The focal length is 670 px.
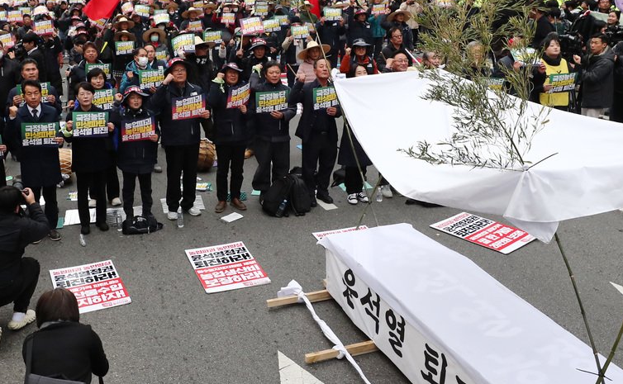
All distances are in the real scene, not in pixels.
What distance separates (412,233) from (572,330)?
1.79 meters

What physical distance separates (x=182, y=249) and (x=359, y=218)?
2710 mm

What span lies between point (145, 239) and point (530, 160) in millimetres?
5374

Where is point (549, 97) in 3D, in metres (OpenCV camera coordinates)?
(3.95, -1.58, 11.77)

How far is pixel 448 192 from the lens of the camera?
17.0 feet

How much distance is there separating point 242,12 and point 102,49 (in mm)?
7526

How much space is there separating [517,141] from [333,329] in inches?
107

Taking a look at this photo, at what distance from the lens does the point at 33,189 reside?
8.67 meters

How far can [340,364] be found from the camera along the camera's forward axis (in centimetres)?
623

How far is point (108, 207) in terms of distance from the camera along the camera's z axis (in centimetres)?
990

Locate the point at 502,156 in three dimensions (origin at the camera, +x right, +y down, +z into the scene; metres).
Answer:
(1.35, -0.26, 4.97)

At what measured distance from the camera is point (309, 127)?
387 inches

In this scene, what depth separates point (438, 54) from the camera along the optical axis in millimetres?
5975

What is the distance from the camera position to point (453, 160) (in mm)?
5031

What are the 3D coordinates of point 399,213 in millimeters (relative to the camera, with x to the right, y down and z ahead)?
(1260, 311, 10040)

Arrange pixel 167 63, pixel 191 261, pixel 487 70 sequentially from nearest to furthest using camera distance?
1. pixel 487 70
2. pixel 191 261
3. pixel 167 63

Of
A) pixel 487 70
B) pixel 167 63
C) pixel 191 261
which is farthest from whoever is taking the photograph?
pixel 167 63

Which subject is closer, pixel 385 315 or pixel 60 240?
pixel 385 315

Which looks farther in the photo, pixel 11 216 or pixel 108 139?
pixel 108 139

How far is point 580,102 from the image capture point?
12732mm

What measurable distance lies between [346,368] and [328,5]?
51.3 feet

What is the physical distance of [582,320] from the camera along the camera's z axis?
23.8 feet

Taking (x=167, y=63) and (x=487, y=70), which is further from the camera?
(x=167, y=63)
